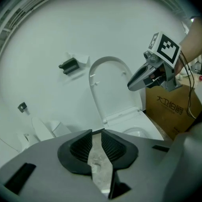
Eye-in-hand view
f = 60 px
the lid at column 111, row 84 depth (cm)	48.6
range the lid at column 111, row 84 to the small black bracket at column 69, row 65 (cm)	45.2
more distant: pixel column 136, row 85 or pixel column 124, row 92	pixel column 124, row 92
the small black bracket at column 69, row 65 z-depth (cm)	49.1
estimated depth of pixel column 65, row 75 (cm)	54.7
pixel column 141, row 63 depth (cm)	60.0
